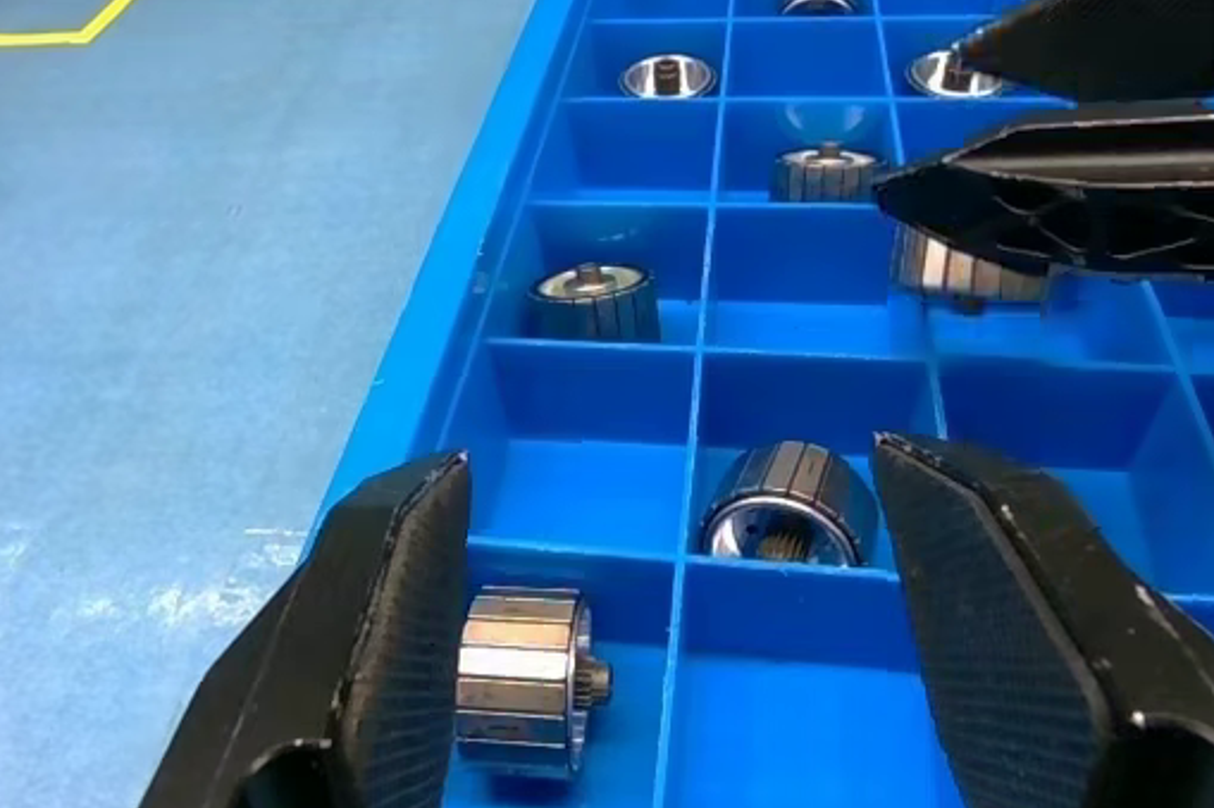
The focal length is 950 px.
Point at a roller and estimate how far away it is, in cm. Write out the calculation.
Location: (523, 678)
Endpoints: (525, 775), (541, 590)
Apparent size = √((541 - 525)² + (775 - 590)²) = 186 px
True size ≈ 3.1 cm
Distance = focal length × true size / apparent size = 950 × 3.1 / 186 = 15.8 cm
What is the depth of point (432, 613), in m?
0.08
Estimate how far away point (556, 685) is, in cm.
15.4
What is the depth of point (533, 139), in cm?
25.2
